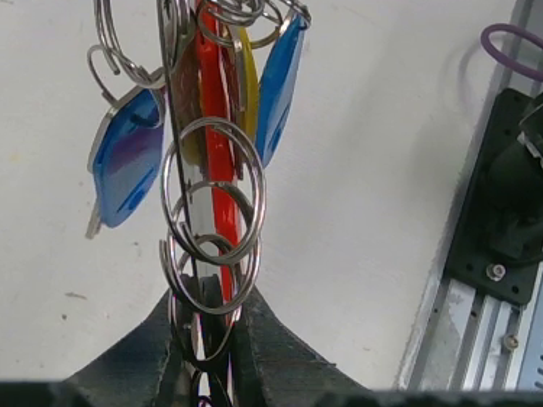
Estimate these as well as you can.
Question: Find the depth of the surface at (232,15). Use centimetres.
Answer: 11

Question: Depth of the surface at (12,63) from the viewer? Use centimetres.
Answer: 45

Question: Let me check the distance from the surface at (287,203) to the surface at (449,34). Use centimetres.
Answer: 25

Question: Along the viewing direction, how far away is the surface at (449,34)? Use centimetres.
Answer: 56

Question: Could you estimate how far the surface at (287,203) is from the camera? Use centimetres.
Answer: 45

